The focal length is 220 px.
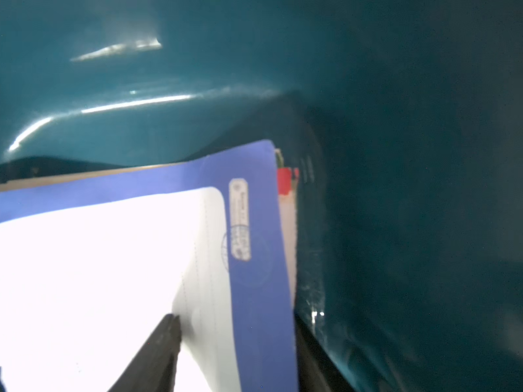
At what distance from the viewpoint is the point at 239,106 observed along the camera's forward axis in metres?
0.077

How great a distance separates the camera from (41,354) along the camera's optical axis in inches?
3.01

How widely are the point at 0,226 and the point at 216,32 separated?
0.094 m

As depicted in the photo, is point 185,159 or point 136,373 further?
point 185,159

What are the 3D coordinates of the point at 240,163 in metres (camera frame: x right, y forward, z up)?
(-0.007, 0.066, 0.009)

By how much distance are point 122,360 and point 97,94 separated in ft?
0.304

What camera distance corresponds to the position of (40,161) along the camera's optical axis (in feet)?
0.237

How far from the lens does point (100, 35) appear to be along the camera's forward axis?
0.187ft

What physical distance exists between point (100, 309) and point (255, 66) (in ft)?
0.323

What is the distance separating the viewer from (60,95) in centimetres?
6.6

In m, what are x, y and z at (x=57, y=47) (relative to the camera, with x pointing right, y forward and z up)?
(-0.059, 0.056, 0.040)

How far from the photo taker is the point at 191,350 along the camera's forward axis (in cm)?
7.5

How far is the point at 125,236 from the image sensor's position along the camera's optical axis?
0.072 metres

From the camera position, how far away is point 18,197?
64mm

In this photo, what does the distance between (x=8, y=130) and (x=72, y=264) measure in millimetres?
50

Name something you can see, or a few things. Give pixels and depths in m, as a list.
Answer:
- white sheet (81, 271): 0.073 m
- box wall (131, 128): 0.074 m
